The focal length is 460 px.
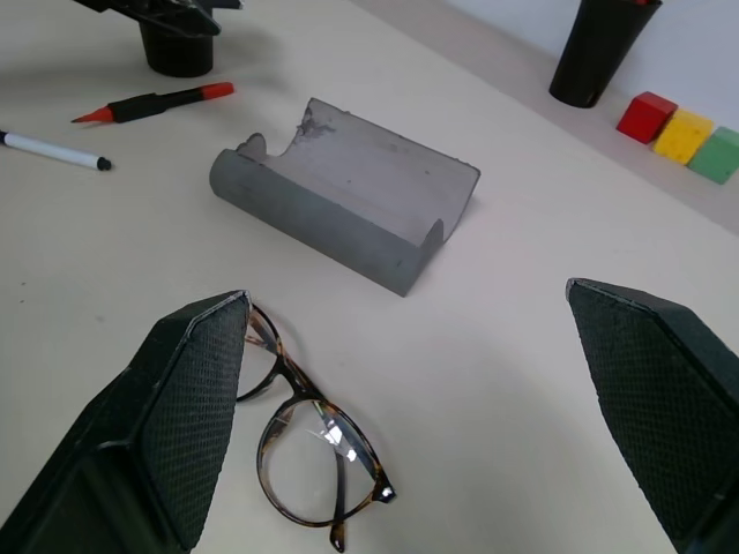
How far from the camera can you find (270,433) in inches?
7.86

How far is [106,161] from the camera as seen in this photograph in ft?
1.00

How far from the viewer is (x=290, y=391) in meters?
0.22

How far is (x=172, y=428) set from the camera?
0.06 m

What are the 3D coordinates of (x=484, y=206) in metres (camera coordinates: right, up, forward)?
(0.092, 0.057, 0.355)

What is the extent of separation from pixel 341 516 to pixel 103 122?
0.33 m

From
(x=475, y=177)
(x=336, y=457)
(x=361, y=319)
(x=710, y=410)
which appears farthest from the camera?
(x=475, y=177)

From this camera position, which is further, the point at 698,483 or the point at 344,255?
the point at 344,255

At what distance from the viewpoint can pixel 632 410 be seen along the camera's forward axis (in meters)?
0.08

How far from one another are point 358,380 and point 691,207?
370mm

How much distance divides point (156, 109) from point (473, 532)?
369 millimetres

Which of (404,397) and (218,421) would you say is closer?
(218,421)

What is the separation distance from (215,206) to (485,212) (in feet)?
0.65

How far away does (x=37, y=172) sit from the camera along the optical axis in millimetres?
297

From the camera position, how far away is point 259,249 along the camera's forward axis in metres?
0.28

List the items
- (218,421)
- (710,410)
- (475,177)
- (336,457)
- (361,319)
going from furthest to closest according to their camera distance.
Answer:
(475,177) → (361,319) → (336,457) → (218,421) → (710,410)

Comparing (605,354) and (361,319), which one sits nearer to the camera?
(605,354)

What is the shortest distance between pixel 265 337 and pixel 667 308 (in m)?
0.19

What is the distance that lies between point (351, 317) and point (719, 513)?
0.21 metres

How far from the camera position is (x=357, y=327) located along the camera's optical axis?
0.832 ft

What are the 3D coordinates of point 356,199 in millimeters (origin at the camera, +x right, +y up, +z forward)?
(-7, 58, 331)

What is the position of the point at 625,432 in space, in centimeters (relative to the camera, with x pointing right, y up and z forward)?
(4.5, -2.7, 8.0)

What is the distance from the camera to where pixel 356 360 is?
0.24 m
